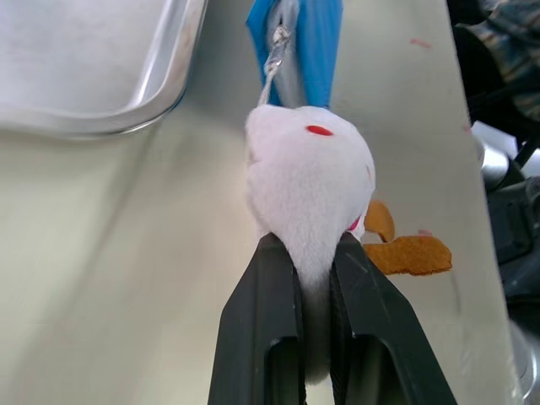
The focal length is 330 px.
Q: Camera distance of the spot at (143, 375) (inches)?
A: 5.0 inches.
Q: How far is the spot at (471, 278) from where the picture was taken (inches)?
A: 7.3 inches.
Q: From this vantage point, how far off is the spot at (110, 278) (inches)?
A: 5.5 inches.
